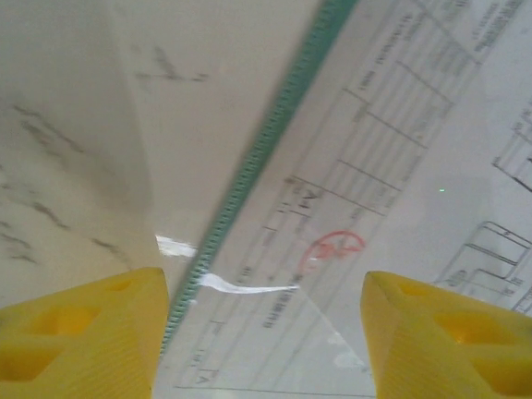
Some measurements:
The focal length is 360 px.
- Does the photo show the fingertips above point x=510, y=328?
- yes
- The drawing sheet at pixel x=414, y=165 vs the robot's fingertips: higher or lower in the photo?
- higher
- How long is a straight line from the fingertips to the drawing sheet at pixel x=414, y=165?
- ~0.061 meters
